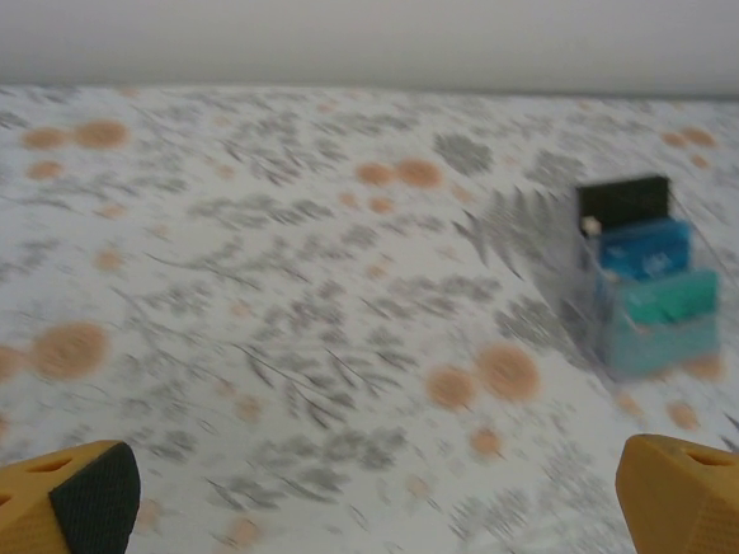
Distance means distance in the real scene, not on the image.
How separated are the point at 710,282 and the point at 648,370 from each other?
7.4 centimetres

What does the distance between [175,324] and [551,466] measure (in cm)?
23.6

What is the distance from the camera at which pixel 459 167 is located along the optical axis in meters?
0.452

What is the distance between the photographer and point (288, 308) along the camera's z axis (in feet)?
1.061

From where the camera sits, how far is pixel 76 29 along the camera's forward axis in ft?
1.512

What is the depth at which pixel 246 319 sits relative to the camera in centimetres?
31.2

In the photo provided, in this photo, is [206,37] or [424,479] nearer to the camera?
[424,479]

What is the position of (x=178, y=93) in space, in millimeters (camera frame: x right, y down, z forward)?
(-175, -168, 453)

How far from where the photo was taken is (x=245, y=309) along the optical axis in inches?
12.48

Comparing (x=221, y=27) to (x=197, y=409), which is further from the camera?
(x=221, y=27)

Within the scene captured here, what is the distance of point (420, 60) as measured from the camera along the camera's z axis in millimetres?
563

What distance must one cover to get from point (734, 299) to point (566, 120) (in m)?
0.246

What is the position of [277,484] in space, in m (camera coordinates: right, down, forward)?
(-0.047, 0.106, 0.253)

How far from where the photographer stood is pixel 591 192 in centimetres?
33.6

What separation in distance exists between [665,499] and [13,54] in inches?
23.43

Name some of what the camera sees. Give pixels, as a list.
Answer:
- clear stand (583, 306)

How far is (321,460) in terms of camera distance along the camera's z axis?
0.869 ft

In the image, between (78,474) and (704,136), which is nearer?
(78,474)
